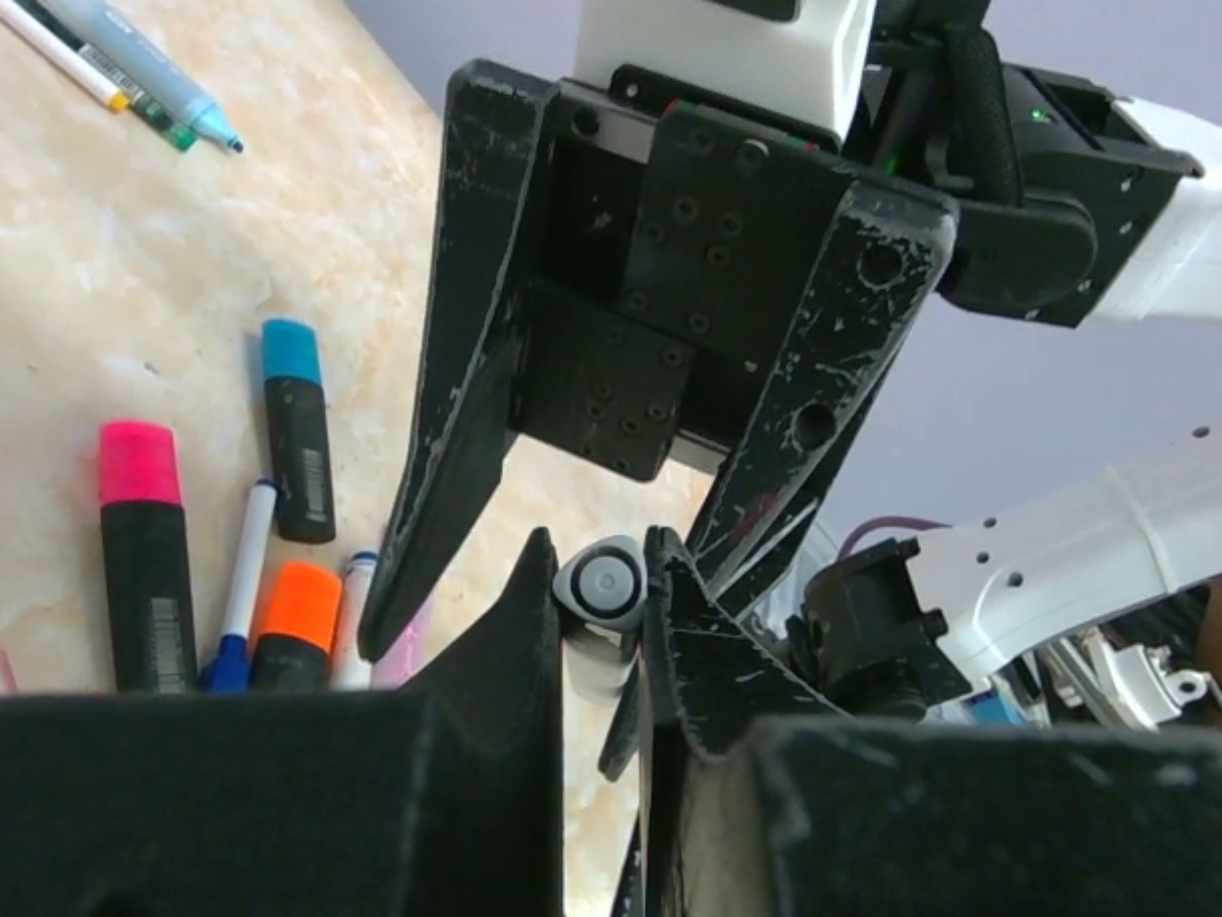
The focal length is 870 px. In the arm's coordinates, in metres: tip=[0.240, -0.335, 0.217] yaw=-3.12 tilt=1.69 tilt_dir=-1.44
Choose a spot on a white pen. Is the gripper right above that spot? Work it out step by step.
White pen: pixel (73, 71)
Spot straight below the gripper: (96, 890)
Gap right in the image ≈ -0.160 m
Gap up in the image ≈ 0.301 m
Image right, in the arm's axes = (cos(yaw), sin(yaw)) = (cos(-3.12), sin(-3.12)) = (-1.000, -0.022)
Image up, in the arm's axes = (-sin(yaw), cos(yaw)) = (0.022, -1.000)
Move = gap right × image right + gap up × image up = -0.160 × (-1.000, -0.022) + 0.301 × (0.022, -1.000) = (0.167, -0.297) m
Target = tip + move = (0.240, -0.335) + (0.167, -0.297) = (0.407, -0.632) m
Distance to move = √(0.167² + (-0.297)²) = 0.341 m
Lined up (within 0.02 m)? 0.341 ≥ 0.02, so no
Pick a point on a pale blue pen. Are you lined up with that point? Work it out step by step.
Pale blue pen: pixel (73, 1)
Spot straight below the gripper: (96, 890)
Gap right in the image ≈ -0.181 m
Gap up in the image ≈ 0.336 m
Image right, in the arm's axes = (cos(yaw), sin(yaw)) = (cos(-3.12), sin(-3.12)) = (-1.000, -0.022)
Image up, in the arm's axes = (-sin(yaw), cos(yaw)) = (0.022, -1.000)
Move = gap right × image right + gap up × image up = -0.181 × (-1.000, -0.022) + 0.336 × (0.022, -1.000) = (0.188, -0.332) m
Target = tip + move = (0.240, -0.335) + (0.188, -0.332) = (0.428, -0.667) m
Distance to move = √(0.188² + (-0.332)²) = 0.382 m
Lined up (within 0.02 m)? 0.382 ≥ 0.02, so no
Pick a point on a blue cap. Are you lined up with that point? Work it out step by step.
Blue cap: pixel (286, 334)
Spot straight below the gripper: (96, 890)
Gap right in the image ≈ -0.026 m (measured in the arm's xy plane; from this camera angle, the point appears right of the landing spot)
Gap up in the image ≈ 0.225 m
Image right, in the arm's axes = (cos(yaw), sin(yaw)) = (cos(-3.12), sin(-3.12)) = (-1.000, -0.022)
Image up, in the arm's axes = (-sin(yaw), cos(yaw)) = (0.022, -1.000)
Move = gap right × image right + gap up × image up = -0.026 × (-1.000, -0.022) + 0.225 × (0.022, -1.000) = (0.031, -0.224) m
Target = tip + move = (0.240, -0.335) + (0.031, -0.224) = (0.271, -0.559) m
Distance to move = √(0.031² + (-0.224)²) = 0.226 m
Lined up (within 0.02 m)? 0.226 ≥ 0.02, so no
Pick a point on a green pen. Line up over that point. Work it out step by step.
Green pen: pixel (143, 103)
Spot straight below the gripper: (96, 890)
Gap right in the image ≈ -0.132 m (measured in the arm's xy plane; from this camera angle, the point appears right of the landing spot)
Gap up in the image ≈ 0.313 m
Image right, in the arm's axes = (cos(yaw), sin(yaw)) = (cos(-3.12), sin(-3.12)) = (-1.000, -0.022)
Image up, in the arm's axes = (-sin(yaw), cos(yaw)) = (0.022, -1.000)
Move = gap right × image right + gap up × image up = -0.132 × (-1.000, -0.022) + 0.313 × (0.022, -1.000) = (0.139, -0.310) m
Target = tip + move = (0.240, -0.335) + (0.139, -0.310) = (0.379, -0.645) m
Distance to move = √(0.139² + (-0.310)²) = 0.340 m
Already lined up (within 0.02 m)? 0.340 ≥ 0.02, so no
